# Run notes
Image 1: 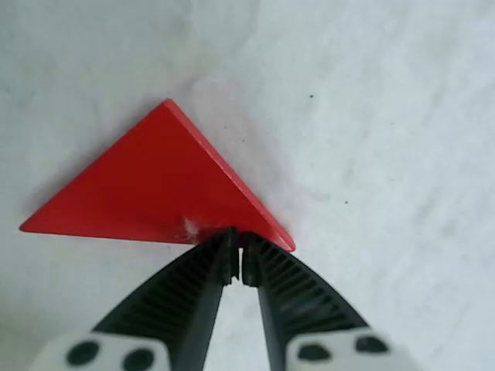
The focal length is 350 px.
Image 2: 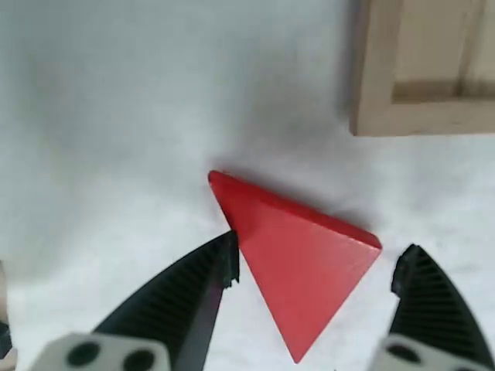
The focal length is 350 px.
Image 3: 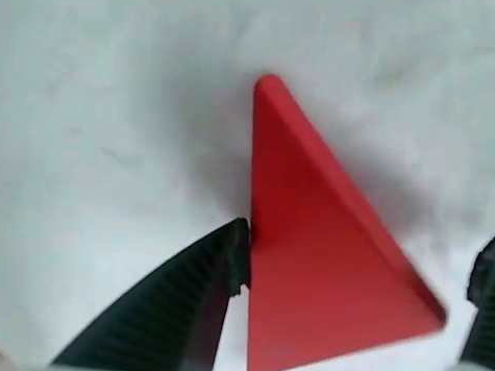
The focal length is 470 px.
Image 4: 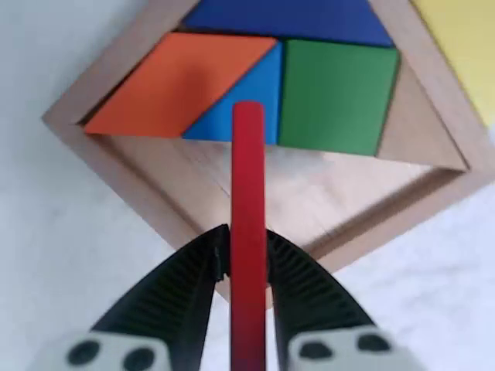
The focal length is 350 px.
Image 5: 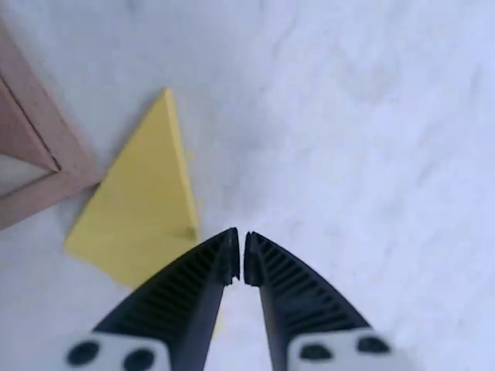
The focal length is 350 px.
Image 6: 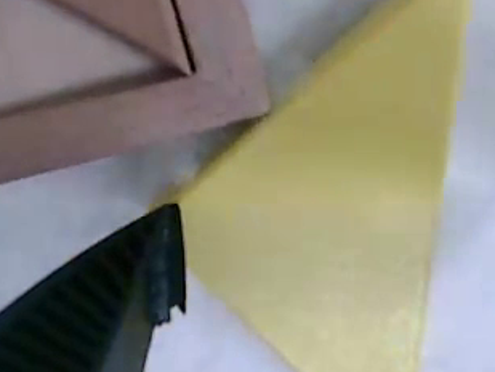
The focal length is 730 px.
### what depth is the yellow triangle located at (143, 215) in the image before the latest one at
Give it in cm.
Maybe 13.8 centimeters.

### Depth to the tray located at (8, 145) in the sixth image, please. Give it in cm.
12.3 centimeters or so.

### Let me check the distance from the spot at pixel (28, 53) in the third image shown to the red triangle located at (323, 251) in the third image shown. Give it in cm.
Close to 8.6 centimeters.

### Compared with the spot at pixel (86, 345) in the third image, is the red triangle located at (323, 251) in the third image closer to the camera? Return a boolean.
false

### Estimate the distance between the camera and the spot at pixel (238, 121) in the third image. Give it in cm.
11.5 centimeters or so.

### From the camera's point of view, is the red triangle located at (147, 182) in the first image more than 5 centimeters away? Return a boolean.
true

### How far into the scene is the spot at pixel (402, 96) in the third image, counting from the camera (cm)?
10.9 centimeters from the camera.

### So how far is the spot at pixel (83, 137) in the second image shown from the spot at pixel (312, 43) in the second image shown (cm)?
Just about 8.4 centimeters.

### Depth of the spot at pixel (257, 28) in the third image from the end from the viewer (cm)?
It's 12.6 centimeters away.

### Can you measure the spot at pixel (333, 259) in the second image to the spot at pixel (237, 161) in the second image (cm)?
About 5.4 centimeters apart.

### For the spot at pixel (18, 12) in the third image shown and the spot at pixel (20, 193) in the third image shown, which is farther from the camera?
That's the spot at pixel (20, 193) in the third image shown.

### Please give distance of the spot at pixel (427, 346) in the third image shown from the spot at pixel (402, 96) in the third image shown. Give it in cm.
Around 8.1 centimeters, point to point.

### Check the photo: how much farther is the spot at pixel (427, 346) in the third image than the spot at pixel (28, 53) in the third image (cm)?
Approximately 3.5 centimeters.

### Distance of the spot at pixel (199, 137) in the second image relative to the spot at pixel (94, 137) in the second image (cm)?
It comes to 3.6 centimeters.

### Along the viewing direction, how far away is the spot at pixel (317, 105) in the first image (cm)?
Depth: 11.7 centimeters.

